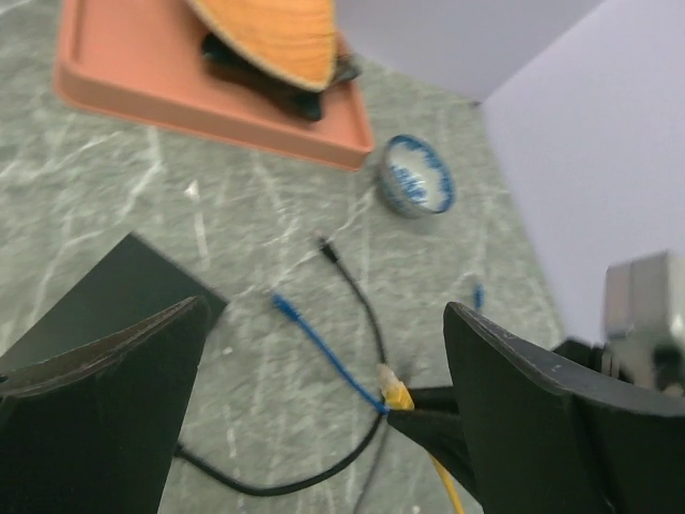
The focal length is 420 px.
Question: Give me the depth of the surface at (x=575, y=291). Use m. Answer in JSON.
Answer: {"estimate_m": 0.743}

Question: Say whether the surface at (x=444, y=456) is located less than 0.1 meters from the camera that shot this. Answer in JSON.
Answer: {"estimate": false}

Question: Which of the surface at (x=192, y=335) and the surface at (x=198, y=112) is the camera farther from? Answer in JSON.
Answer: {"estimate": "surface at (x=198, y=112)"}

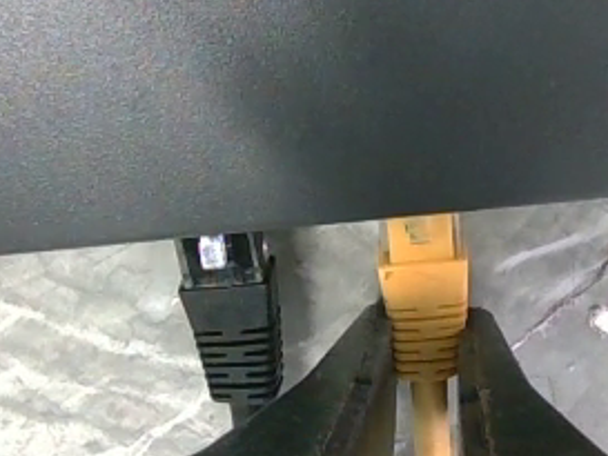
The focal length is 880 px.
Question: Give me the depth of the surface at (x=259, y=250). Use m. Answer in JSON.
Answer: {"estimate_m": 0.132}

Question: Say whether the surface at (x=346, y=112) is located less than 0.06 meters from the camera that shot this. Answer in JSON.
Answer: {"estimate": false}

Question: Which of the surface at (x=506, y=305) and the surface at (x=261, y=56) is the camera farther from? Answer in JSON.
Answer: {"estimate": "surface at (x=506, y=305)"}

